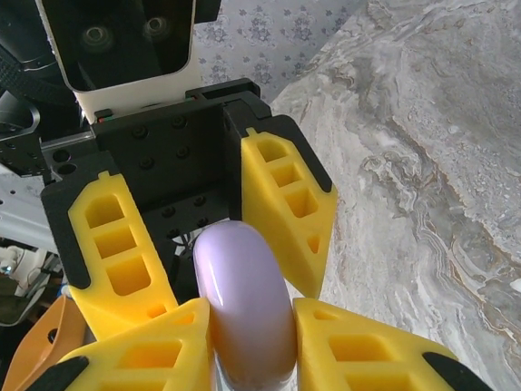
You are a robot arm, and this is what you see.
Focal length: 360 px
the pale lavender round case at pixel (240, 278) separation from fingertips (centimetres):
1.7
